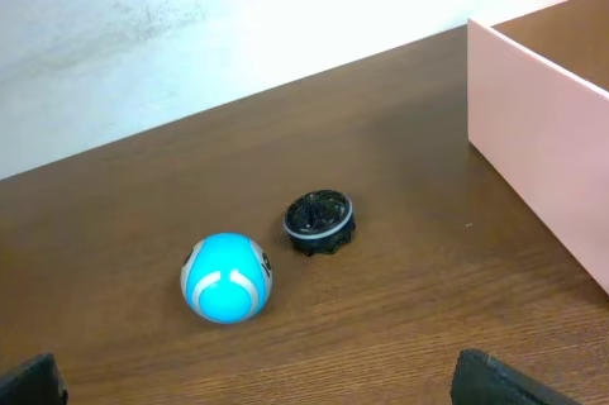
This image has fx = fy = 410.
| depth of the blue ball | 0.250 m |
| the blue ball grip opening | 0.057 m |
